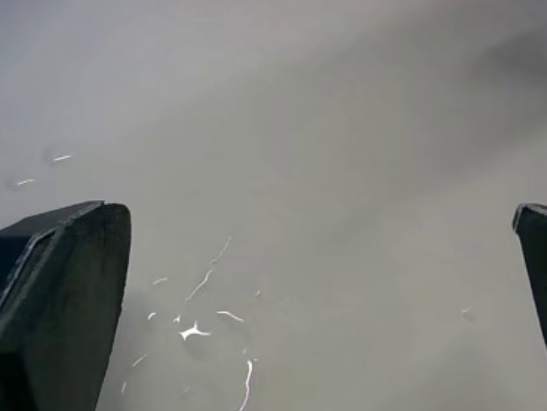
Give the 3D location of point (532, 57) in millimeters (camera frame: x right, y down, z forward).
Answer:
(100, -57, 226)

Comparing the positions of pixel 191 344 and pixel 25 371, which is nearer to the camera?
pixel 25 371

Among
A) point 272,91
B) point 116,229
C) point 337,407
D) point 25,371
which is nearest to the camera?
point 25,371

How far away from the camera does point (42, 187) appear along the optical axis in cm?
15.3

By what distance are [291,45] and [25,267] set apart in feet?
0.506

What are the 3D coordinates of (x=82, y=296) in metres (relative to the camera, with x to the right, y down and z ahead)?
(-0.025, 0.012, 0.075)

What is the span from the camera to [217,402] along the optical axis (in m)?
0.128

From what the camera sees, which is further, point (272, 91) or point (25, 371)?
point (272, 91)

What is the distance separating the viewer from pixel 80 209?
0.275ft

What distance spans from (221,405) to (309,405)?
20 millimetres

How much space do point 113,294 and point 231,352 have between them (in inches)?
1.95

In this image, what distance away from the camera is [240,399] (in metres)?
0.129

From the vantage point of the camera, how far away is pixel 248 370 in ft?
0.439

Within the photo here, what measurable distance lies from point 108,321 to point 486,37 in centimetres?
19.3

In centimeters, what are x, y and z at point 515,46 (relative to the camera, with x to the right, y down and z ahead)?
(9.4, -6.1, 22.7)

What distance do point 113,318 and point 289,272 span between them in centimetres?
6.5

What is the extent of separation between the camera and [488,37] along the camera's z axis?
22.7 centimetres

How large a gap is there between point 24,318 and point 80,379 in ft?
0.055

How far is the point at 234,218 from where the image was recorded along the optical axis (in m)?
0.156

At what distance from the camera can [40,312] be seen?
0.062m

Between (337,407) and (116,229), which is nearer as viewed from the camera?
(116,229)

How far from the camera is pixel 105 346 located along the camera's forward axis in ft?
0.286

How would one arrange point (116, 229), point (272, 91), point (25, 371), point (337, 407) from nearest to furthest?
point (25, 371) < point (116, 229) < point (337, 407) < point (272, 91)
